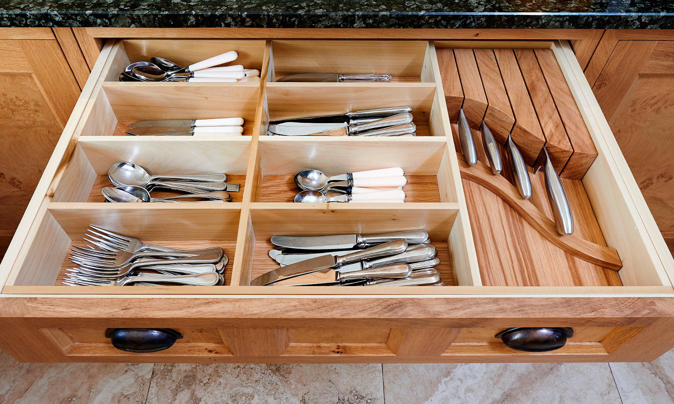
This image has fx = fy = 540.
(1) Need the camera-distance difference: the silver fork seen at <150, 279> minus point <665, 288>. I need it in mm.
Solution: about 99 millimetres
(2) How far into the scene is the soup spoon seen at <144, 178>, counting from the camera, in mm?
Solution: about 838 millimetres
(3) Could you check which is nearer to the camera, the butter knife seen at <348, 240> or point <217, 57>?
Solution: the butter knife seen at <348, 240>
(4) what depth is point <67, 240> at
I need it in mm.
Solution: about 776 millimetres
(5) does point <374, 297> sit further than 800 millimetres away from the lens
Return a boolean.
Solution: false
